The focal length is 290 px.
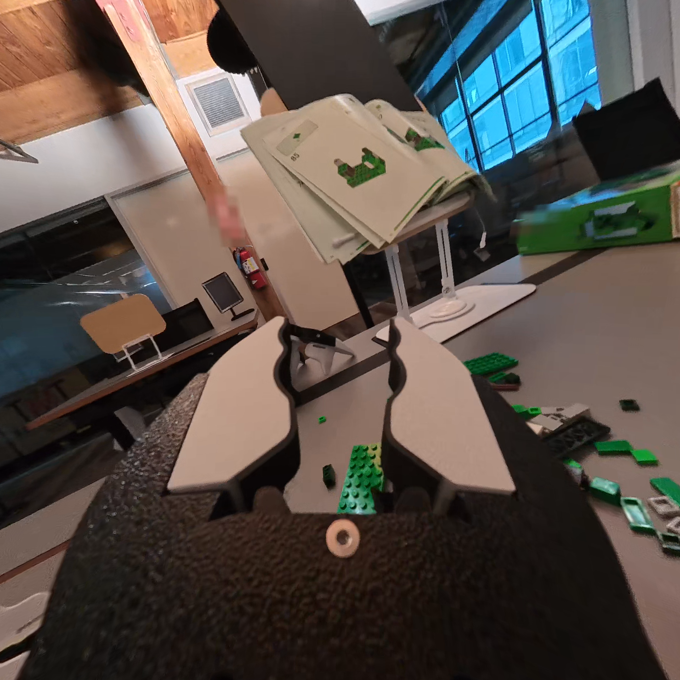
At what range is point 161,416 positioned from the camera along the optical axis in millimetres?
77

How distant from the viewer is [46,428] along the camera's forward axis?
3.51m

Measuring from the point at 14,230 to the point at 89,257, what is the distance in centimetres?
64.1

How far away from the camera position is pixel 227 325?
81.18 inches

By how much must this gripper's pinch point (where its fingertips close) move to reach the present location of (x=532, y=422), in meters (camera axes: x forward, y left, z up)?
(0.057, -0.135, -0.067)

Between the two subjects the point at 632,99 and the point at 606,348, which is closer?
the point at 606,348

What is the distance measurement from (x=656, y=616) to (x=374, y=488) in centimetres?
13.3

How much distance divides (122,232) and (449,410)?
4336 millimetres

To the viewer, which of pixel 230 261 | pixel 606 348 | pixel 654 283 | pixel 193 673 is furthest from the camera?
pixel 230 261

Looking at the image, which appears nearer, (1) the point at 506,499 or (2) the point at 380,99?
(1) the point at 506,499

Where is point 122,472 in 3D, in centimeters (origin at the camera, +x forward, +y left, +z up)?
(6.4, 4.9, -2.9)

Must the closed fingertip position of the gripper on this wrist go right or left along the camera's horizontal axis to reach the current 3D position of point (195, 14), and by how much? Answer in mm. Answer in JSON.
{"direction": "left", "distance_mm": 1393}

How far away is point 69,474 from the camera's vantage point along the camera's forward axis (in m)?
2.83

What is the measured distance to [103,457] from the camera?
9.461 feet

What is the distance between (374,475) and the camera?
0.699 ft

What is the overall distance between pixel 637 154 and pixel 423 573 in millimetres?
1779

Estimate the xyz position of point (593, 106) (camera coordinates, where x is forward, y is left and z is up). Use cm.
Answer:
(321.6, -286.0, 262.9)

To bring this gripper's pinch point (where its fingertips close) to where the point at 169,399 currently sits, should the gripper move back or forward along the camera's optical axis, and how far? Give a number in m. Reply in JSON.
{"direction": "forward", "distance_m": 2.509}

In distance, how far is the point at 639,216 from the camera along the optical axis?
1.341 feet

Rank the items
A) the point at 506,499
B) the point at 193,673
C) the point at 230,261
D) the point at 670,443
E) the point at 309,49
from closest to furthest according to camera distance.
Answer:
the point at 193,673 < the point at 506,499 < the point at 670,443 < the point at 309,49 < the point at 230,261

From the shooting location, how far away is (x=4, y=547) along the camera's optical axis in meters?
0.43

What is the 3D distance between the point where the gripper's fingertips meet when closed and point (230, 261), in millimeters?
3736

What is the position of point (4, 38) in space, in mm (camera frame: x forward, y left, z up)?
(2292, 2696, 2426)

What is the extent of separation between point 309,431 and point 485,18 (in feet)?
18.08

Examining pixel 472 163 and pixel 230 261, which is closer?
pixel 230 261

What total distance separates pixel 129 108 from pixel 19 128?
1010 mm

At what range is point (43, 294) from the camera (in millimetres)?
3294
